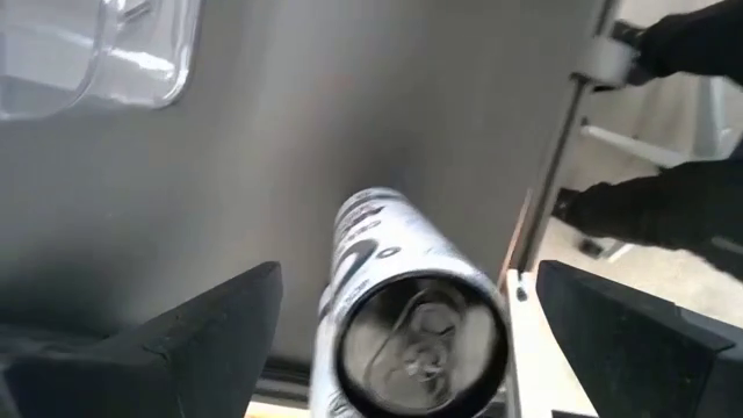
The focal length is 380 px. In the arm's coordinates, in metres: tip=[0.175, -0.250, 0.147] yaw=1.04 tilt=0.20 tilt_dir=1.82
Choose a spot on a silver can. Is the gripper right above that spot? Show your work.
Silver can: at (413, 319)
Spot straight below the gripper: (409, 278)
Offset right in the picture ≈ 0.000 m
Offset up in the picture ≈ -0.010 m
Picture right, in the arm's axes = (cos(yaw), sin(yaw)) = (cos(1.04), sin(1.04)) = (0.506, 0.862)
Picture up, in the arm's axes = (-sin(yaw), cos(yaw)) = (-0.862, 0.506)
Move = offset right · picture right + offset up · picture up = 0.000 · (0.506, 0.862) + (-0.010) · (-0.862, 0.506) = (0.009, -0.005) m
Target = tip + move = (0.175, -0.250) + (0.009, -0.005) = (0.184, -0.255) m
Distance to move = √(0.009² + (-0.005)²) = 0.010 m
Lined up (within 0.02 m)? 0.010 < 0.02, so yes
